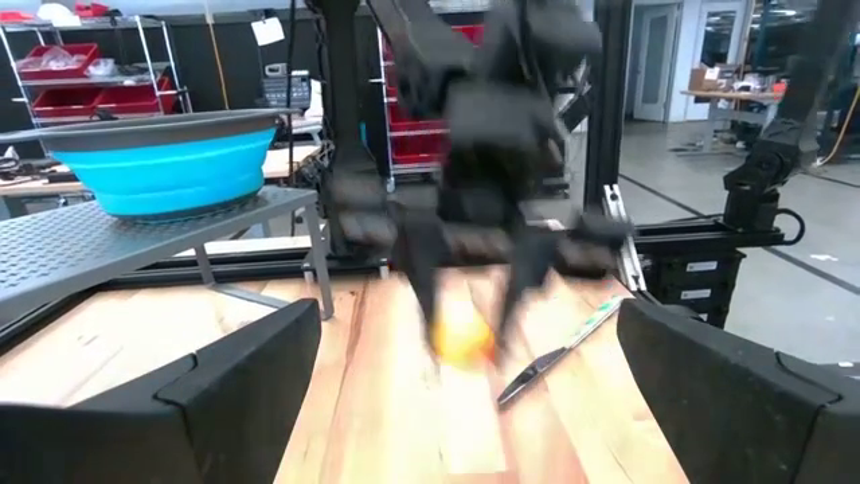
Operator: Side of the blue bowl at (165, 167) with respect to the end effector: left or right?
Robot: Left
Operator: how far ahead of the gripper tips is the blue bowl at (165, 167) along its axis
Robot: 24.4 centimetres
